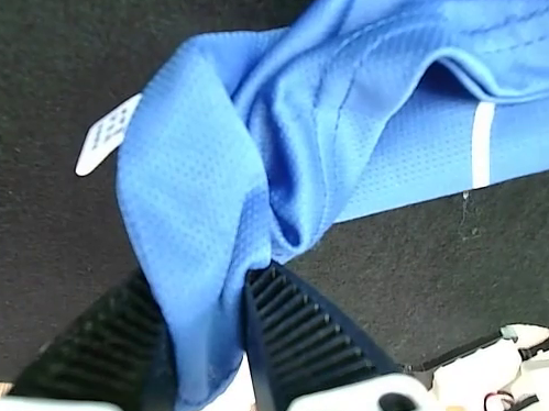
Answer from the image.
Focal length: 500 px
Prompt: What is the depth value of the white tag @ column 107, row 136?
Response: Approx. 7.0 inches

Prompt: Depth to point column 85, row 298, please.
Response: Approx. 9.7 inches

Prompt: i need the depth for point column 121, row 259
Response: Approx. 9.0 inches

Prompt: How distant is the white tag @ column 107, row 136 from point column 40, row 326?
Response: Approx. 5.5 inches

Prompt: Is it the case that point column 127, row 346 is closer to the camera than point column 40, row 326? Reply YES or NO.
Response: YES

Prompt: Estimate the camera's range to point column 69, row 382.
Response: Approx. 3.2 inches

